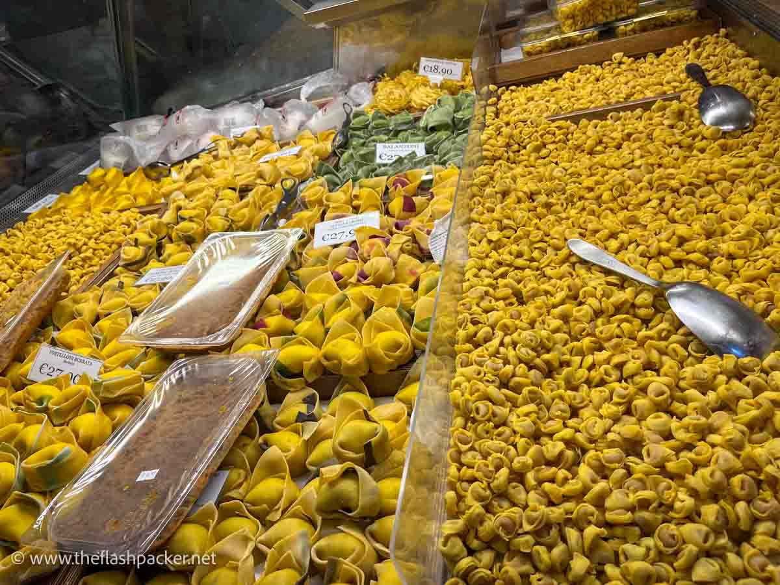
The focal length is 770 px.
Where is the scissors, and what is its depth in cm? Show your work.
Position in the image: (284, 203)
Endpoints: (261, 230), (296, 179)
Apparent size = sqrt((296 - 261)**2 + (230 - 179)**2) = 62 px
True size ~ 10.8 cm
Distance = focal length * true size / apparent size = 770 * 10.8 / 62 = 134.1 cm
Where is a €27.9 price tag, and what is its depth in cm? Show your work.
Position in the image: (62, 364)
Endpoints: (32, 363), (101, 366)
Apparent size = sqrt((101 - 32)**2 + (366 - 363)**2) = 69 px
True size ~ 9.5 cm
Distance = focal length * true size / apparent size = 770 * 9.5 / 69 = 106.0 cm
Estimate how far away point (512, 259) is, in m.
0.940
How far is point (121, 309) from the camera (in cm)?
115.8
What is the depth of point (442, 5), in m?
1.699
